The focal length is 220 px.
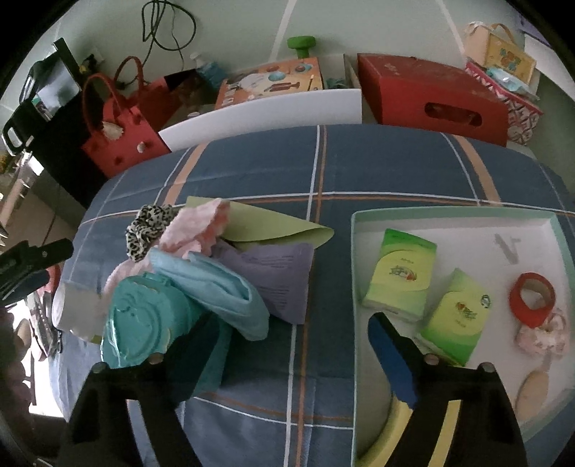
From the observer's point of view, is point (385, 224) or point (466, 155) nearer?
point (385, 224)

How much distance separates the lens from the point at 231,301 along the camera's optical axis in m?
0.12

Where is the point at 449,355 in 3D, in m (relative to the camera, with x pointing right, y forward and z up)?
(0.110, 0.112, -0.070)

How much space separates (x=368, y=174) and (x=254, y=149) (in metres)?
0.17

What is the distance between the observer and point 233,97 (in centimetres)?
37.2

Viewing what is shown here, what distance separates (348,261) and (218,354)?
133mm

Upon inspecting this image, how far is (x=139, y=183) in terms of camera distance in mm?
334

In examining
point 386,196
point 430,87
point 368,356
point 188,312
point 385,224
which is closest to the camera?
point 188,312

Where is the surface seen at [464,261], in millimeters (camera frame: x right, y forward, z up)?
(160, 158, -7)

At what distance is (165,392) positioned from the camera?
55 millimetres

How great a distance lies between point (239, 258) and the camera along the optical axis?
0.17m

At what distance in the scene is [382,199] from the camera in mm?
209

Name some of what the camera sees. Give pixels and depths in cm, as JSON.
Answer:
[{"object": "blue cloth", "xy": [219, 291], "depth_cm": 11.8}, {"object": "tray", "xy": [449, 212], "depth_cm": 15.9}]

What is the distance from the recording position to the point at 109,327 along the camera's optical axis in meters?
0.11

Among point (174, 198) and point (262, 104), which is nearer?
point (174, 198)

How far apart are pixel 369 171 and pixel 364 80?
0.36 m

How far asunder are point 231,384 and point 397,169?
0.922 ft

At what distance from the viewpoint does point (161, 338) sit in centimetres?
10.4
